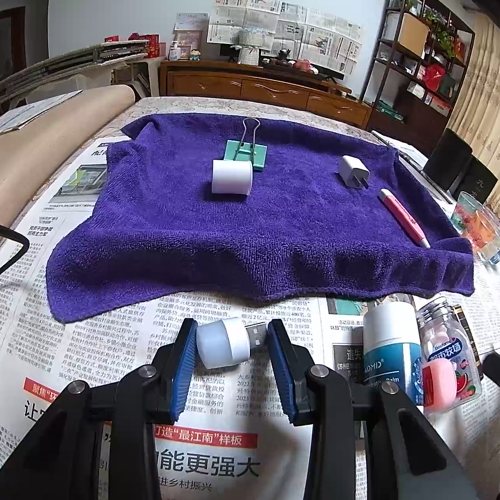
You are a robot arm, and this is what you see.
Query: What horizontal direction, left or right, takes the green binder clip to the purple towel near (x=158, y=235) in this picture?
Result: left
Query: Against the green binder clip, is the purple towel near (x=158, y=235) farther from or nearer to the camera? Reply farther or closer.
Result: closer
Query: To reach the purple towel near (x=158, y=235), which vertical direction in the picture must the green binder clip travel?
Result: down
Query: The purple towel near (x=158, y=235) is fixed. To meet it, should the white cylindrical container near (x=232, y=177) go farther from the camera or closer to the camera? Reply with one of those two words.
Result: closer
Query: Is the width of the white cylindrical container near (x=232, y=177) small enough for fingers that open to 2 cm?
Result: no
